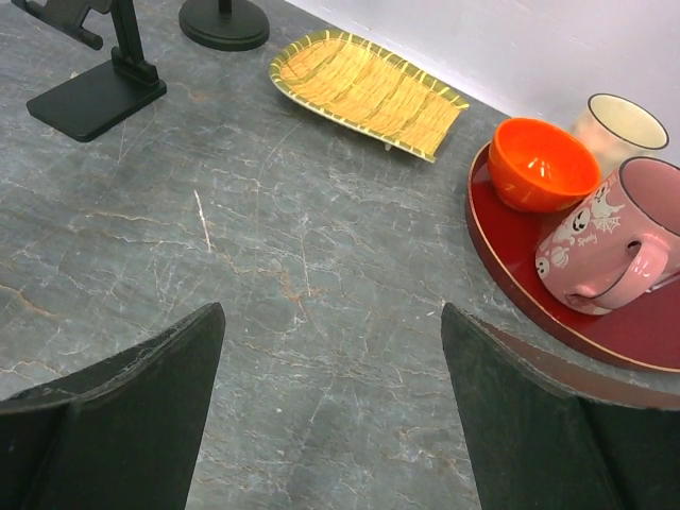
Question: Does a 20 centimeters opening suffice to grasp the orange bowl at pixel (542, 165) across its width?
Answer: yes

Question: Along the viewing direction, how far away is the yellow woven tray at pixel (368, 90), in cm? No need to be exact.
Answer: It's 50 centimeters away.

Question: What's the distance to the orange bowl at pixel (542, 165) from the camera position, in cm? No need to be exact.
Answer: 44 centimeters.

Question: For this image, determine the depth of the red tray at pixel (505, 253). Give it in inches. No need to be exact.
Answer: 16 inches from the camera.

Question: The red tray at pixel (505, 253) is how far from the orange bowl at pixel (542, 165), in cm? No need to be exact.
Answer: About 12 centimeters, straight-line.

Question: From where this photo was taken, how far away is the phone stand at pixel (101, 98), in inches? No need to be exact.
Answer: The camera is 16 inches from the phone stand at pixel (101, 98).

